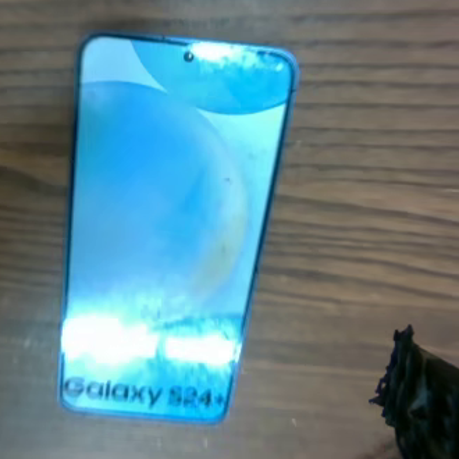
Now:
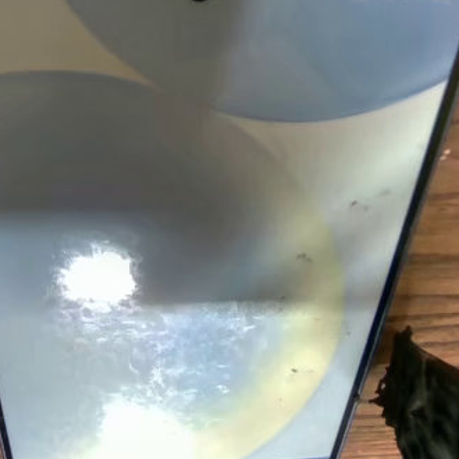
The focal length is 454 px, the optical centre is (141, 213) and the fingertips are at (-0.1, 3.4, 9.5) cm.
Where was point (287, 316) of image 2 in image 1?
[221, 214]
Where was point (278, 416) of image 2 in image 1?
[219, 275]
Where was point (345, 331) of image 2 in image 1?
[249, 226]
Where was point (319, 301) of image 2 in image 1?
[236, 207]
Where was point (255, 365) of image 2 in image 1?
[206, 243]
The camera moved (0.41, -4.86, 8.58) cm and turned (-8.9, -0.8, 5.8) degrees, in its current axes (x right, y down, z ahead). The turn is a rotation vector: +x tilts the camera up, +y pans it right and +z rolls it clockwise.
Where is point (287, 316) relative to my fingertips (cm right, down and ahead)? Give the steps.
In image 1: (221, 214)
Lens distortion: small
Corrected for the turn = (221, 214) rotated by (8.9, 0.8, -5.8) degrees = (225, 134)
Disparity in y = 134 − 316 = -182 px
Pixels from centre = 134 − 213 = -79 px
Depth = (focal length × move down − pixels from centre × move ahead) ÷ disparity = (454 × (-4.86) − (-79) × 8.58) ÷ (-182) = (-2206.44 − (-677.82)) ÷ (-182) = -1528.62 ÷ (-182) = 8.4 cm
Right of the camera = (x − centre x) × depth ÷ focal length = (287 − 141) × 8.4 ÷ 454 = 2.7 cm
Down from the camera = (y − centre y) × depth ÷ focal length = (316 − 213) × 8.4 ÷ 454 = 1.9 cm
Offset = (right, down, depth) − fingertips = (2.7, 1.9, 8.4) − (-0.1, 3.4, 9.5) = (2.8, -1.5, -1.1) cm
Would the fingertips close on that exact spot? no
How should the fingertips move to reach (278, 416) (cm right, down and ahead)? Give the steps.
In image 1: (219, 275)
Lens distortion: small
Corrected for the turn = (219, 275) rotated by (8.9, 0.8, -5.8) degrees = (227, 196)
Disparity in y = 196 − 416 = -220 px
Pixels from centre = 196 − 213 = -17 px
Depth = (focal length × move down − pixels from centre × move ahead) ÷ disparity = (454 × (-4.86) − (-17) × 8.58) ÷ (-220) = (-2206.44 − (-145.86)) ÷ (-220) = -2060.58 ÷ (-220) = 9.4 cm
Right of the camera = (x − centre x) × depth ÷ focal length = (278 − 141) × 9.4 ÷ 454 = 2.8 cm
Down from the camera = (y − centre y) × depth ÷ focal length = (416 − 213) × 9.4 ÷ 454 = 4.2 cm
Offset = (right, down, depth) − fingertips = (2.8, 4.2, 9.4) − (-0.1, 3.4, 9.5) = (2.9, 0.8, -0.1) cm
Would the fingertips close on that exact spot? maybe
